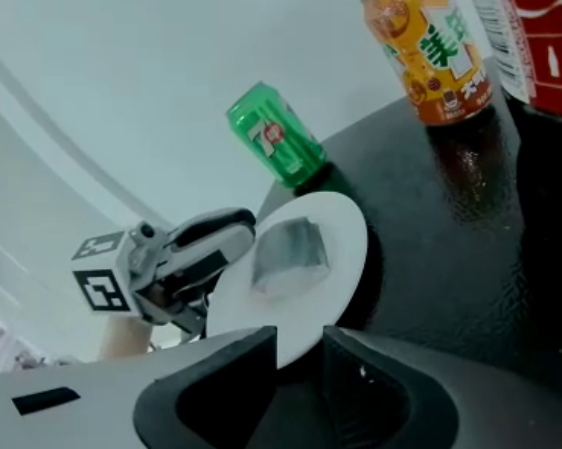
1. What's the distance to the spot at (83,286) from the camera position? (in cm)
Approx. 18.2 cm
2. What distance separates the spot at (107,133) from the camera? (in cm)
Approx. 40.3 cm
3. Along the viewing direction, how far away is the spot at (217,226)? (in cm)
Approx. 25.1 cm
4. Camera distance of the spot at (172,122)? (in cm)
Approx. 38.3 cm
